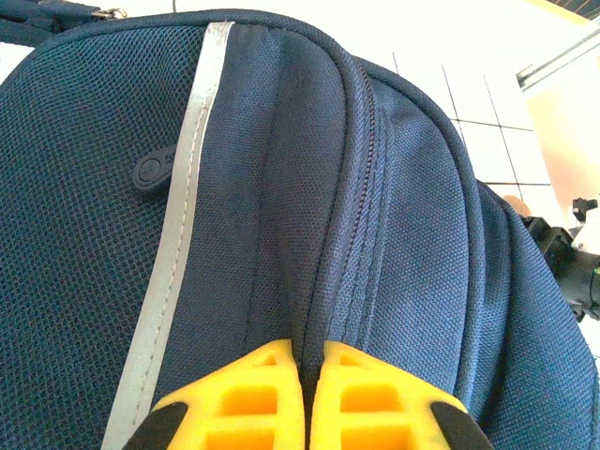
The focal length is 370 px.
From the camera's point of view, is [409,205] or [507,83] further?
[507,83]

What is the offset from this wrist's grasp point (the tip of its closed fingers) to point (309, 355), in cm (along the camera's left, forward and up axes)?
(-0.1, -1.2, 0.6)

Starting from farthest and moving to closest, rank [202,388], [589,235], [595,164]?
[595,164], [589,235], [202,388]

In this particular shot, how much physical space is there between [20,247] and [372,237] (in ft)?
0.39

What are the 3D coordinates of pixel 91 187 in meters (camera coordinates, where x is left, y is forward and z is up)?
(0.074, 0.132, 0.014)

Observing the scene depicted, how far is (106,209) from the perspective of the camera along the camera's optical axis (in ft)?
0.42

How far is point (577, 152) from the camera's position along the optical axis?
0.64 metres

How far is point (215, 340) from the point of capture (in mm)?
105

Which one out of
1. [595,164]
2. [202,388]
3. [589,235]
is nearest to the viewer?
[202,388]

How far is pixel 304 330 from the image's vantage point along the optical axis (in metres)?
0.09

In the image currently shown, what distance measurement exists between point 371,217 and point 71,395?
10.4 cm

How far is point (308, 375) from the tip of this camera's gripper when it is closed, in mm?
18

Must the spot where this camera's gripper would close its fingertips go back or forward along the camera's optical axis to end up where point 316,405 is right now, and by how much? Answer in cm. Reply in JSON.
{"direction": "back", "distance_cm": 3.1}

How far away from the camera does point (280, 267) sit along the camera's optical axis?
0.10 metres

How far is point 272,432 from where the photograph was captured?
0.187 ft

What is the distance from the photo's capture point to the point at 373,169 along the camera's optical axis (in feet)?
0.32

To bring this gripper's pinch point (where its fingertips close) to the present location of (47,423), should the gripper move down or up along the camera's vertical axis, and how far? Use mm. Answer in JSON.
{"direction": "down", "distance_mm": 24}

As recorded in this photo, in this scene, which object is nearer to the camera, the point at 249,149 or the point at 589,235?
the point at 249,149

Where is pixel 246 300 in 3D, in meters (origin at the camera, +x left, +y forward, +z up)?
(0.015, 0.106, -0.021)

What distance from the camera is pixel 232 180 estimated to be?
0.388 ft

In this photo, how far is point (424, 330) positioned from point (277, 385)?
1.97 inches

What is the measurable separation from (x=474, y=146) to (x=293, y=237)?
0.54m

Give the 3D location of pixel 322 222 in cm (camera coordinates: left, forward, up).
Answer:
(-0.6, 9.2, 0.1)

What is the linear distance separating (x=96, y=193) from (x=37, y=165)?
0.03 metres

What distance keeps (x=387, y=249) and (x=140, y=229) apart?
83 mm

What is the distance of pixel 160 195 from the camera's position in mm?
128
